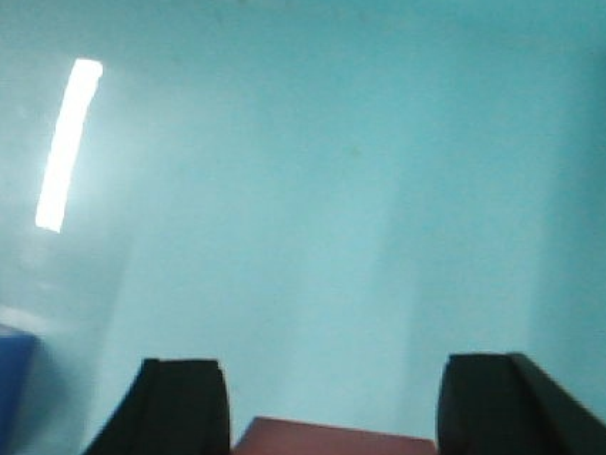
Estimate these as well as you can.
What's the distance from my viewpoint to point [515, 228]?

7.4 inches

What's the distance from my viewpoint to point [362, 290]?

7.4 inches

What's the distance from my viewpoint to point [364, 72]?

7.7 inches

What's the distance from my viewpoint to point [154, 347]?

7.6 inches

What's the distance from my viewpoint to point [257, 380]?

7.5 inches

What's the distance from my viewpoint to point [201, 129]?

7.8 inches

